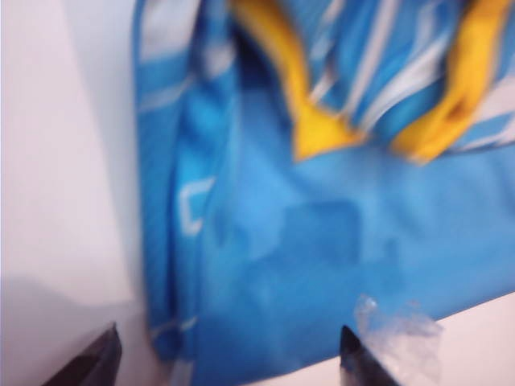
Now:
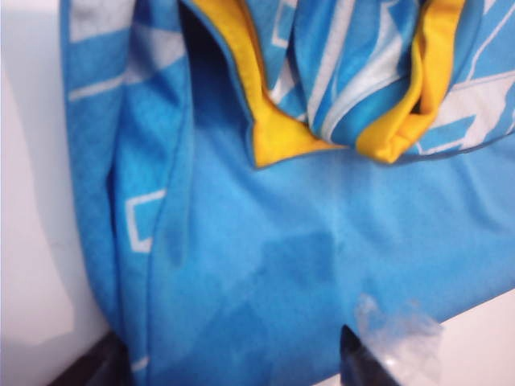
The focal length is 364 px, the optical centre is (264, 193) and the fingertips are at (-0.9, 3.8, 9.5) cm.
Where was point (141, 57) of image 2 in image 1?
[197, 69]
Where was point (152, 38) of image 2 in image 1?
[206, 53]
